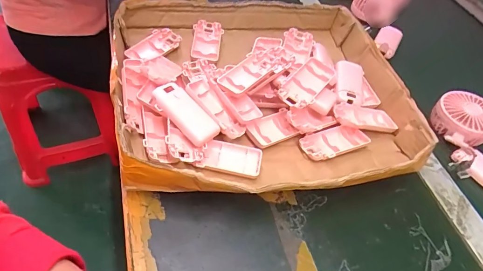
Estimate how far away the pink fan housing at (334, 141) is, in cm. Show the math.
Opposite edges: (302, 151), (364, 133)
Physical size ~ 8.9 cm
Apparent size = sqrt((364 - 302)**2 + (151 - 133)**2) = 65 px
Focal length ~ 340 px
Depth = focal length * physical size / apparent size = 340 * 8.9 / 65 = 46.6 cm
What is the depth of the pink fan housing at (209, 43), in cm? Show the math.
Opposite edges: (214, 21), (207, 60)
Physical size ~ 6.6 cm
Apparent size = sqrt((214 - 207)**2 + (60 - 21)**2) = 40 px
Depth = focal length * physical size / apparent size = 340 * 6.6 / 40 = 56.1 cm
